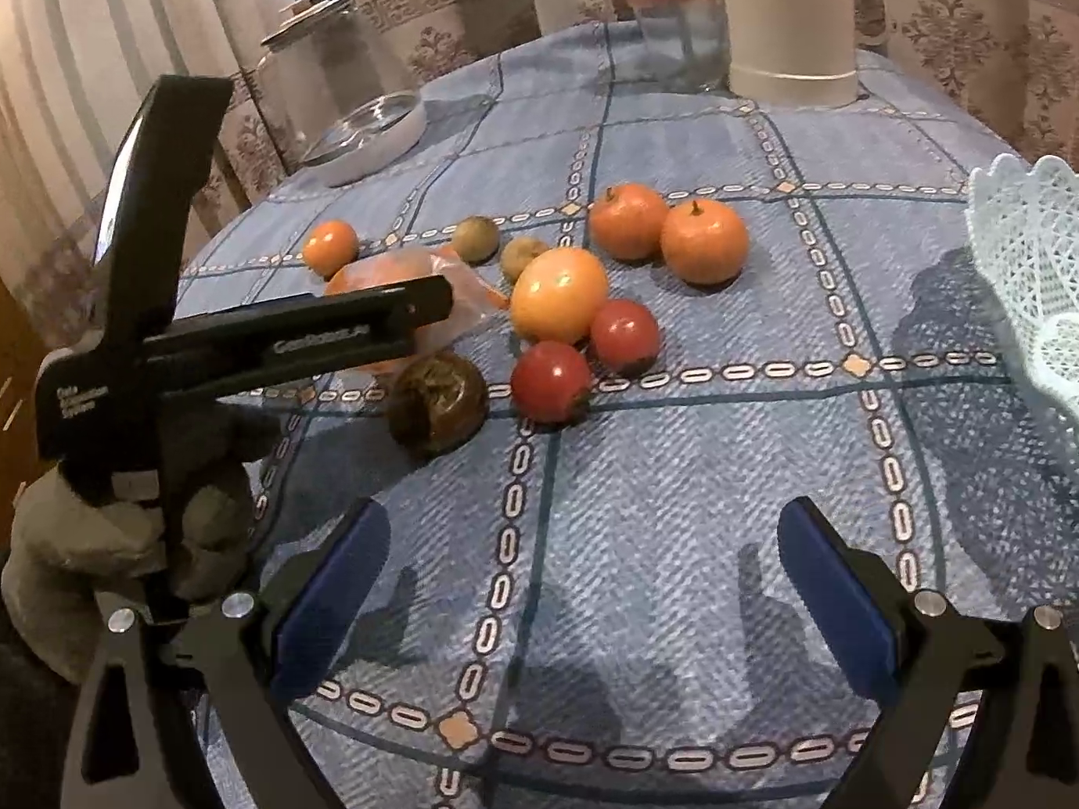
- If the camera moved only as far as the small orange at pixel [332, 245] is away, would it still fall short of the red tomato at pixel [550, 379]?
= no
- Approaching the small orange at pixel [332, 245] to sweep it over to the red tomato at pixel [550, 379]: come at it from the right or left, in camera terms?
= left
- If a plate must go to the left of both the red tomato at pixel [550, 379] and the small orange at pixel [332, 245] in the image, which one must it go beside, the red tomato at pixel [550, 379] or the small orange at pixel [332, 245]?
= the small orange
